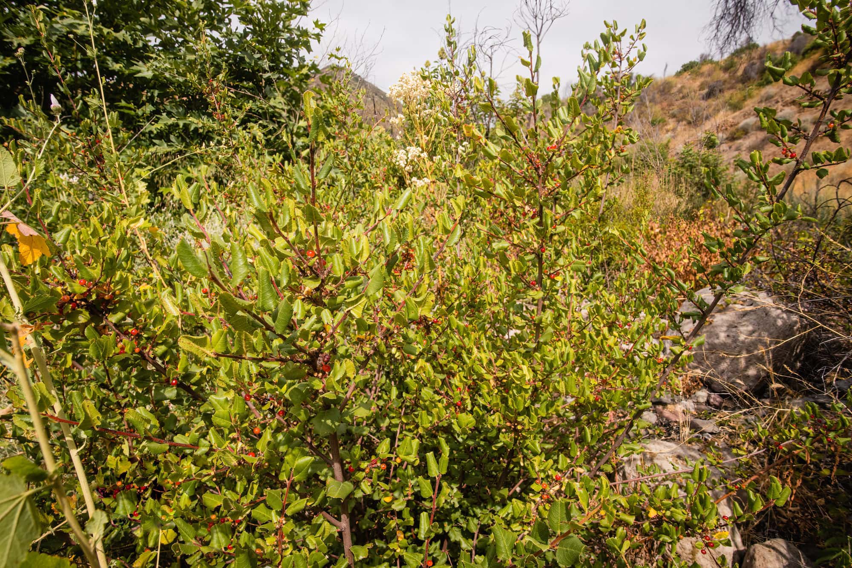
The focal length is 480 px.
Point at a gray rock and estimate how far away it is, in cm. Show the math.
Location: (744, 340)
Edges: (690, 363), (800, 322)
Size in the image = √((800 − 690)² + (363 − 322)²) = 117 px
Physical size ≈ 75.0 cm
Depth = focal length × physical size / size in the image = 480 × 75.0 / 117 = 307.7 cm
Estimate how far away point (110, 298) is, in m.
1.394
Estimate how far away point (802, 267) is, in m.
2.864
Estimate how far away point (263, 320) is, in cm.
117.1
